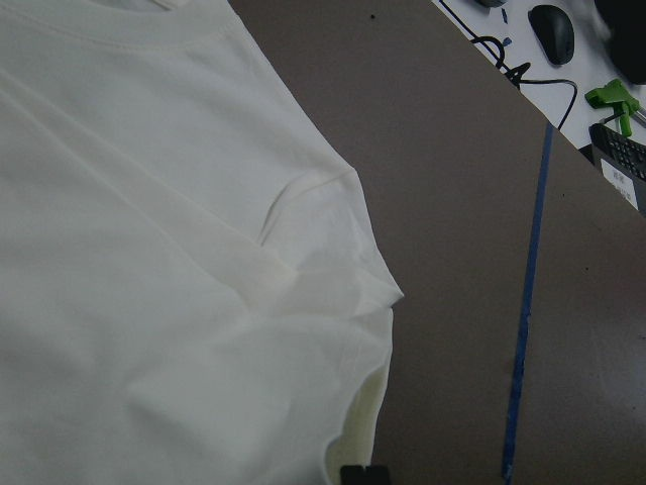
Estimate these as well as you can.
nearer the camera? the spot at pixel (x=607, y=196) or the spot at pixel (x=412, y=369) The spot at pixel (x=412, y=369).
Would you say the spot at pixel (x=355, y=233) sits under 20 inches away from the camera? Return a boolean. True
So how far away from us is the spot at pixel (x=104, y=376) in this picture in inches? 7 inches.
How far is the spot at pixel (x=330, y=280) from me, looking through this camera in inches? 10 inches.
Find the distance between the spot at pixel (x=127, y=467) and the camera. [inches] 7 inches.
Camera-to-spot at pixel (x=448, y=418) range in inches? 11 inches.
